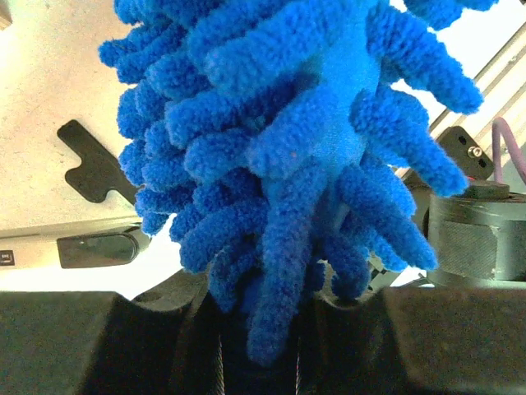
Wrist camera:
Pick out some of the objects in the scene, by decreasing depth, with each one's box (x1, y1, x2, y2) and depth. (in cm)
black plastic part: [58, 120, 137, 204], 28.8 cm
black plastic part: [57, 234, 139, 268], 25.4 cm

